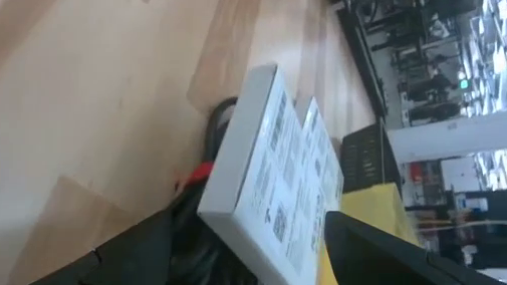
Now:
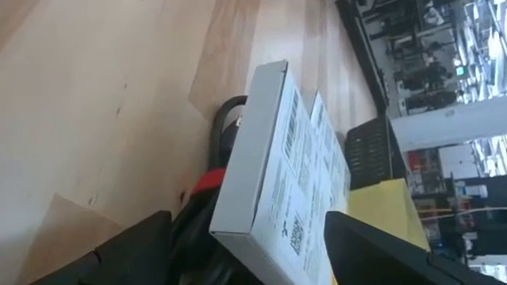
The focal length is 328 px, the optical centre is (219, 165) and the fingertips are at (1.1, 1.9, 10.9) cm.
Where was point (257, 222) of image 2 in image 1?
[240, 205]
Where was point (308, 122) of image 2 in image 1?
[298, 123]
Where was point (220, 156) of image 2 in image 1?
[213, 150]
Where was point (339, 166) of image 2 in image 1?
[332, 169]
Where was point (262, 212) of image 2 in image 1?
[245, 197]
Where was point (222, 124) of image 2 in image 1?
[217, 122]
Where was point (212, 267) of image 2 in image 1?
[198, 247]
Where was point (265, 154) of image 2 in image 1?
[250, 147]
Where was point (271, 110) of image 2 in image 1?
[259, 109]
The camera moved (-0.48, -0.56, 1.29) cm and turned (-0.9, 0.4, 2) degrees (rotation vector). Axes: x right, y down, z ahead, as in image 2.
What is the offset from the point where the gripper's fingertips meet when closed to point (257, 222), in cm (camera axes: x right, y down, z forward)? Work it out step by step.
In image 1: (240, 205)
Lens distortion: small
Without the rotation = (240, 205) rotated by (0.9, -0.4, -2) degrees = (239, 199)
Disparity in y = 199 - 222 = -23 px
Pixels from centre = 199 - 165 = 34 px
Depth = (focal length * move down - pixels from centre * move ahead) / disparity = (328 * (-0.56) - 34 * 1.29) / (-23) = (-183.68 - 43.86) / (-23) = -227.54 / (-23) = 9.9 cm
Right of the camera = (x - centre x) * depth / focal length = (257 - 219) * 9.9 / 328 = 1.1 cm
Down from the camera = (y - centre y) * depth / focal length = (222 - 165) * 9.9 / 328 = 1.7 cm
From the fingertips = (right, down, depth) - fingertips = (1.1, 1.7, 9.9) - (1.1, 1.9, 10.9) = (0.0, -0.2, -1.0) cm
Is that point where the fingertips would close? yes
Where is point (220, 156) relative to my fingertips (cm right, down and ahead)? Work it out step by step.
In image 1: (213, 150)
Lens distortion: small, but the shift is too small to rely on once the turn is undone
Depth ≈ 15.7 cm
Right of the camera = (x - centre x) * depth / focal length = (220 - 219) * 15.7 / 328 = 0.0 cm
Down from the camera = (y - centre y) * depth / focal length = (156 - 165) * 15.7 / 328 = -0.4 cm
From the fingertips = (right, down, depth) - fingertips = (0.0, -0.4, 15.7) - (1.1, 1.9, 10.9) = (-1.1, -2.3, 4.8) cm
Is that point where the fingertips would close? no
